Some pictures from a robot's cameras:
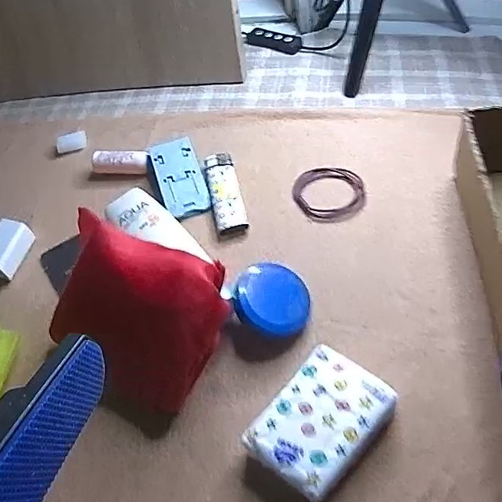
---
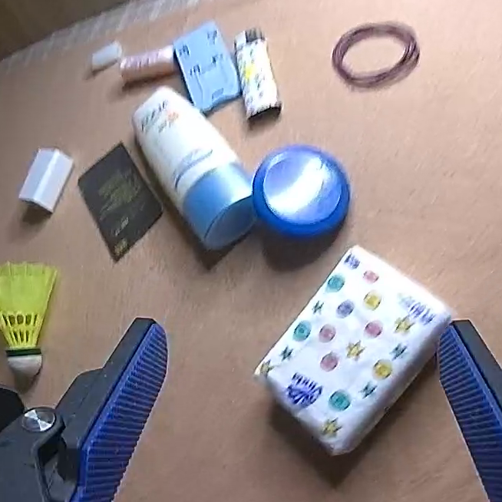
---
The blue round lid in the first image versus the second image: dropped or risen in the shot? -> Dropped
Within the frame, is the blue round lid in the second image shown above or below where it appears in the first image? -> Above
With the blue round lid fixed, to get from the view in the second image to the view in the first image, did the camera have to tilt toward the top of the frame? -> Yes
